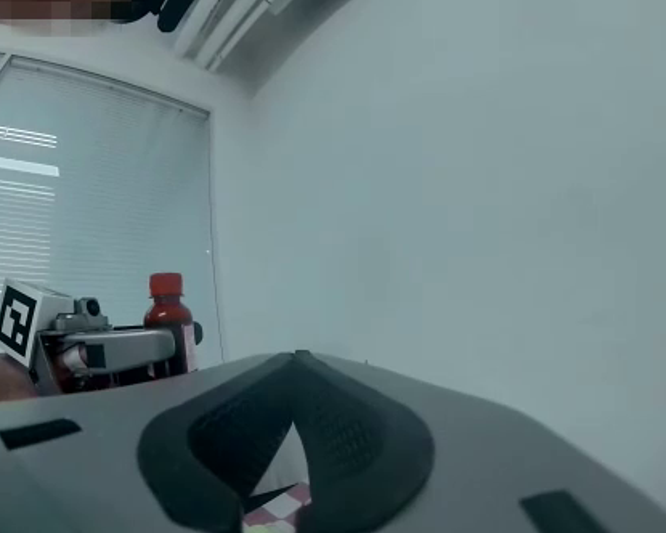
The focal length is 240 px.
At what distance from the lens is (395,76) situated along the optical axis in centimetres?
69.8

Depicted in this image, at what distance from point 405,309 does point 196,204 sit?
0.954 metres

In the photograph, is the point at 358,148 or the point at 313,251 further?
the point at 313,251

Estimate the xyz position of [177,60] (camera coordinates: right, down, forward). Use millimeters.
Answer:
(-848, -1146, 883)

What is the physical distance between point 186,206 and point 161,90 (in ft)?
2.043

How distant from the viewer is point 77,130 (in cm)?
55.9

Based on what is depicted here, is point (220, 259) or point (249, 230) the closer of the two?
point (220, 259)

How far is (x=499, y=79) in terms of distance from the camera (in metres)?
0.507

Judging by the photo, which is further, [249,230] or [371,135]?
[249,230]

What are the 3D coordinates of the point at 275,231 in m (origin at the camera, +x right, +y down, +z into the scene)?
(-0.270, -0.160, 1.105)

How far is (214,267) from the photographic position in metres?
1.001

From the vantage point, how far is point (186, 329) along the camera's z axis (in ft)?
0.598

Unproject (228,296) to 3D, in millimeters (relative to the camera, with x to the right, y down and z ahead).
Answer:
(-464, 143, 1031)

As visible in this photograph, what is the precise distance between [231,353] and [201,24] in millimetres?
1659

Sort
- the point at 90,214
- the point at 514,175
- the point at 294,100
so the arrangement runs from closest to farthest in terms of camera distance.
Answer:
the point at 514,175 → the point at 90,214 → the point at 294,100

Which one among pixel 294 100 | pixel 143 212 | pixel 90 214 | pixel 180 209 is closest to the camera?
pixel 90 214

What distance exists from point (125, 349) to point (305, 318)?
2.822ft

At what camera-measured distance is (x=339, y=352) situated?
88.8 centimetres

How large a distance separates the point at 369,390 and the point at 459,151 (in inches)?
28.76

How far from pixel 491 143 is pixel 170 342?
78.4 cm

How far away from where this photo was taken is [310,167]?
0.963 metres

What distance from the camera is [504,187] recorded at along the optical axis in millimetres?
551

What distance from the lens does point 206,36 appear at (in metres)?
0.949
